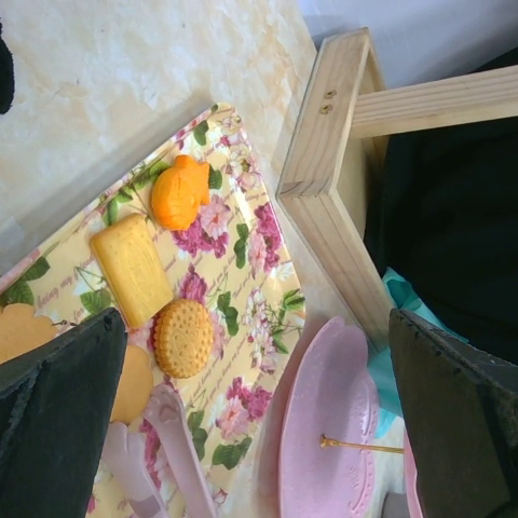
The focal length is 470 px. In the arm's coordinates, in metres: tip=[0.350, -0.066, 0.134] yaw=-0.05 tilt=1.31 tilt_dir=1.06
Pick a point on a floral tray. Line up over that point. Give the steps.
Floral tray: at (227, 263)
Spot straight below the gripper: (29, 325)
Offset right in the picture ≈ 0.151 m
Offset up in the picture ≈ 0.050 m
Picture right, in the arm's axes = (cos(yaw), sin(yaw)) = (cos(-0.05), sin(-0.05)) = (0.999, -0.050)
Picture up, in the arm's axes = (-sin(yaw), cos(yaw)) = (0.050, 0.999)
Move = offset right × picture right + offset up × picture up = 0.151 × (0.999, -0.050) + 0.050 × (0.050, 0.999) = (0.153, 0.042) m
Target = tip + move = (0.350, -0.066) + (0.153, 0.042) = (0.503, -0.024) m
Distance to move = √(0.153² + 0.042²) = 0.159 m
Lined up before moving (within 0.02 m)? 0.159 ≥ 0.02, so no
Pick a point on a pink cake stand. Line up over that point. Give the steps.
Pink cake stand: at (332, 405)
Spot straight below the gripper: (29, 325)
Offset right in the picture ≈ 0.374 m
Offset up in the picture ≈ -0.076 m
Picture right, in the arm's axes = (cos(yaw), sin(yaw)) = (cos(-0.05), sin(-0.05)) = (0.999, -0.050)
Picture up, in the arm's axes = (-sin(yaw), cos(yaw)) = (0.050, 0.999)
Move = offset right × picture right + offset up × picture up = 0.374 × (0.999, -0.050) + (-0.076) × (0.050, 0.999) = (0.370, -0.095) m
Target = tip + move = (0.350, -0.066) + (0.370, -0.095) = (0.720, -0.161) m
Distance to move = √(0.370² + (-0.095)²) = 0.382 m
Lined up before moving (within 0.02 m)? 0.382 ≥ 0.02, so no
